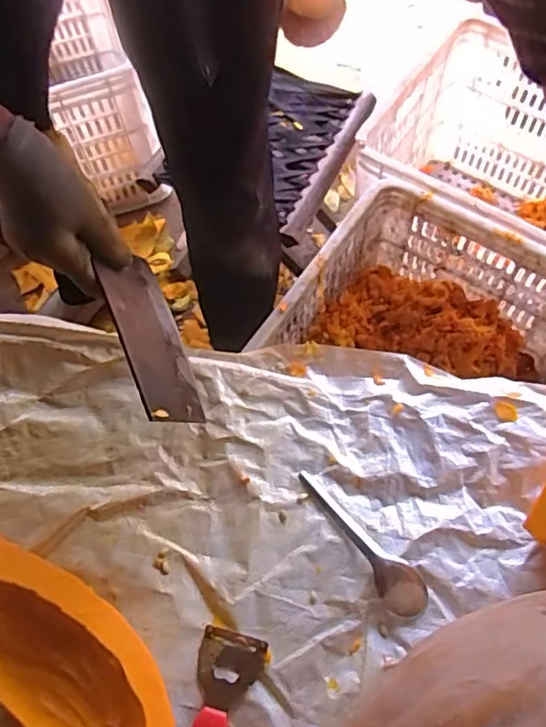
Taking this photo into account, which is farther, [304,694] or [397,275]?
[397,275]

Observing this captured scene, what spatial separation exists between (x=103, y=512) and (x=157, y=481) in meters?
0.059

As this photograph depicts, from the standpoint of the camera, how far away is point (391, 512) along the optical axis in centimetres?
54.5

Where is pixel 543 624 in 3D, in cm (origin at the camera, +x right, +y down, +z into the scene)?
(19.1, 18.4, 38.5)

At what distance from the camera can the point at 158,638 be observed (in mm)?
500

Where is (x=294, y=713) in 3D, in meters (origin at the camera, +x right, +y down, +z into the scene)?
(0.019, 0.300, 0.468)

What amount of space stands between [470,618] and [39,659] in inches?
13.82

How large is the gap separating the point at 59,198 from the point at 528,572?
51.3cm

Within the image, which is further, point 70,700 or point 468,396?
point 468,396

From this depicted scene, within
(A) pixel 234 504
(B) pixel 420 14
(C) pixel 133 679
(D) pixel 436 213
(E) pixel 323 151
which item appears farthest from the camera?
(B) pixel 420 14

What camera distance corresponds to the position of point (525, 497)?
0.539 metres

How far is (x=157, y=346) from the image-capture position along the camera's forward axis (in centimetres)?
51.0

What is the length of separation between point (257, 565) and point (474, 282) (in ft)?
1.868

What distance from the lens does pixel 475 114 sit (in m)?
1.102

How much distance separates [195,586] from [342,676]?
0.154m

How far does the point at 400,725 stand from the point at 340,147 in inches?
31.30

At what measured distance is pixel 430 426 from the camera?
56.9 cm

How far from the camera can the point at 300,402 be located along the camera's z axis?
0.599 metres

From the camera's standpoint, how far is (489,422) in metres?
0.564

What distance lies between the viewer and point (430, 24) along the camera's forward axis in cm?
143.6

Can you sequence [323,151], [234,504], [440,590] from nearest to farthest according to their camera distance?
1. [440,590]
2. [234,504]
3. [323,151]

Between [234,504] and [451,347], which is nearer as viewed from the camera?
[234,504]

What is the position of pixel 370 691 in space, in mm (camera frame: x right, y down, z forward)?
(83, 281, 468)
